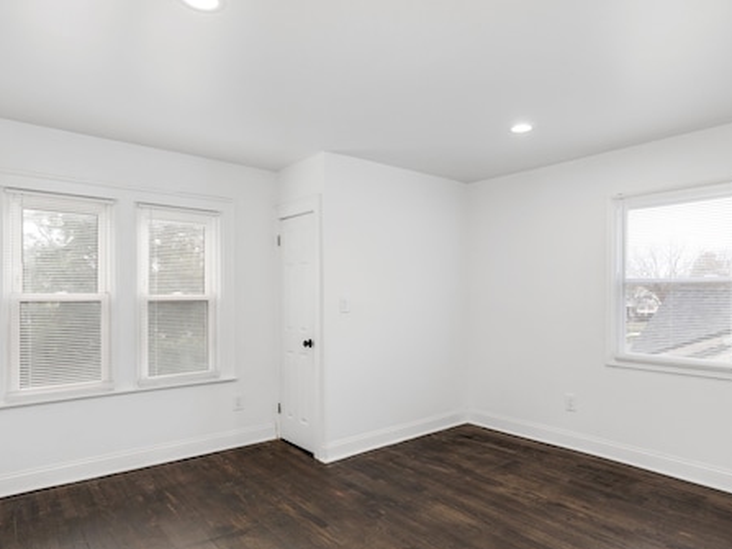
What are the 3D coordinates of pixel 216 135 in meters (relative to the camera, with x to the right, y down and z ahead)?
(-1.08, -1.01, 3.68)

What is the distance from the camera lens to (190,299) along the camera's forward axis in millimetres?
4179

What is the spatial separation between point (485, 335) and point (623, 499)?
2.09 metres

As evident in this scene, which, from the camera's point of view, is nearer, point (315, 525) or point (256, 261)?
point (315, 525)

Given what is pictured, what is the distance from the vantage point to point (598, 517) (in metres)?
2.85

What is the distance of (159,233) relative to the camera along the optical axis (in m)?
4.07

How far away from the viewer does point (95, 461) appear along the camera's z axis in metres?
3.65

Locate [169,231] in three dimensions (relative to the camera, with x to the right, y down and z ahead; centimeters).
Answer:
(-160, -34, 412)

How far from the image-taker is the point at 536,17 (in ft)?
6.81

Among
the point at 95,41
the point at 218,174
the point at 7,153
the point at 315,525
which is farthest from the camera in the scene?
the point at 218,174

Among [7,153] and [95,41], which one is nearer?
[95,41]

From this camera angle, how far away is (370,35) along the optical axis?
2.26m

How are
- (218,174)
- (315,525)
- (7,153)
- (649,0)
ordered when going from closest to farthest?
(649,0)
(315,525)
(7,153)
(218,174)

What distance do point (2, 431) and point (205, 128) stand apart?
2.45m

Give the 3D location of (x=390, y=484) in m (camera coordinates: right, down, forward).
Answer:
(0.18, 1.50, 3.45)

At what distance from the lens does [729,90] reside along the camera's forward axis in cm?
275

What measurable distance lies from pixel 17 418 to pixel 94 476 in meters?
0.66

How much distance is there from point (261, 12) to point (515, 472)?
3.38m

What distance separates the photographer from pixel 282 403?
455cm

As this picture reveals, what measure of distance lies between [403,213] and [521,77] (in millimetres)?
2071

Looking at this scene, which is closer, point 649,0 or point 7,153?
point 649,0

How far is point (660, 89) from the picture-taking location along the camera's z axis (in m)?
2.75

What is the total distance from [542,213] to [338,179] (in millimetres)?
1893
